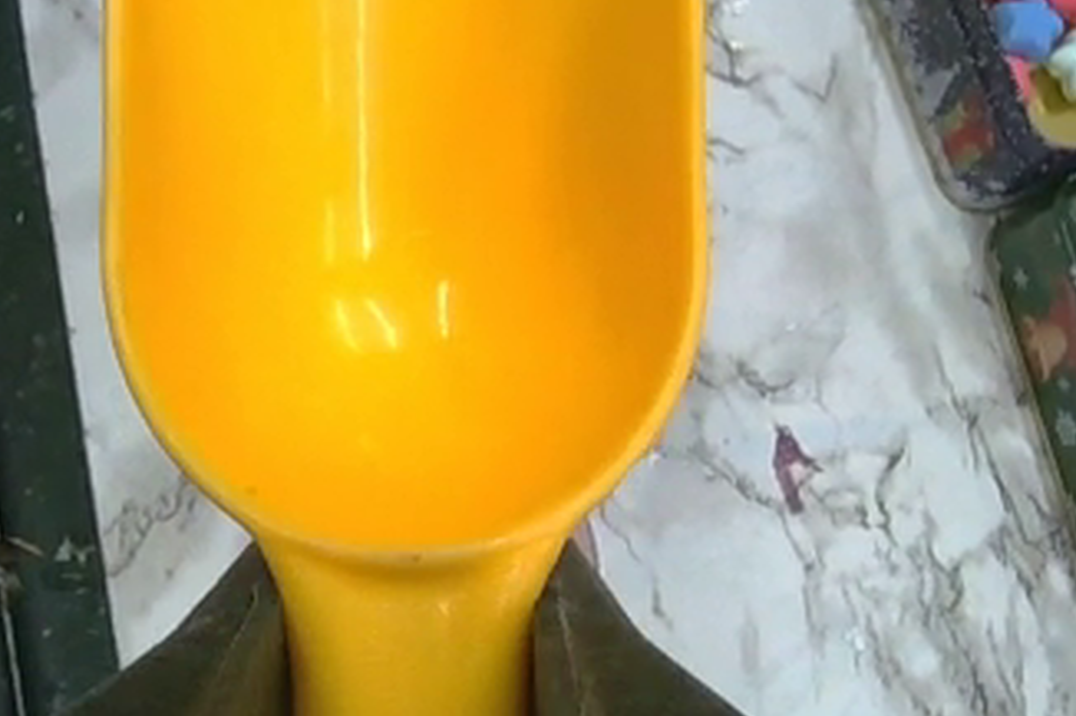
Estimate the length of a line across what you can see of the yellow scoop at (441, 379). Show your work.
Real span: about 5.2 cm
Endpoints: (133, 379), (681, 379)
Apparent span = 681 - 133 = 548 px
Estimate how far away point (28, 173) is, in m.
0.392
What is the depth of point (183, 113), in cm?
13.7
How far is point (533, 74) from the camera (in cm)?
14.5
